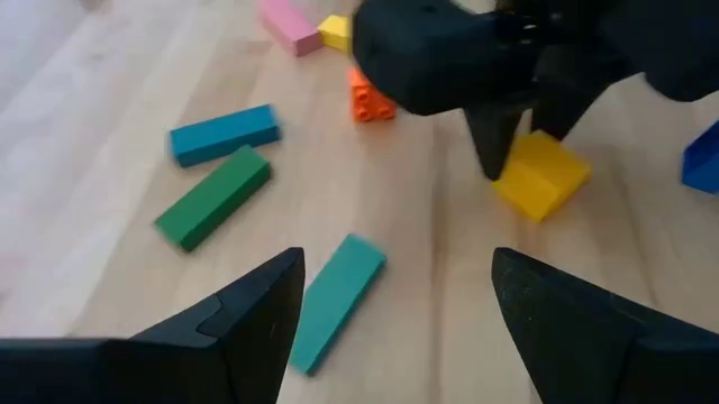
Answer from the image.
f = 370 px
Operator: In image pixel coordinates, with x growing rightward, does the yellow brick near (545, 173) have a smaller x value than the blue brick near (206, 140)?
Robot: no
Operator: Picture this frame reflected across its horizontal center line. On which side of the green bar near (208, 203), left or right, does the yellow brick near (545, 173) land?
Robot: right
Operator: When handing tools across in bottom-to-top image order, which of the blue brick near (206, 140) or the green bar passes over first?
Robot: the green bar
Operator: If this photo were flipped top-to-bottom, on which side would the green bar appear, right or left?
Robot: left
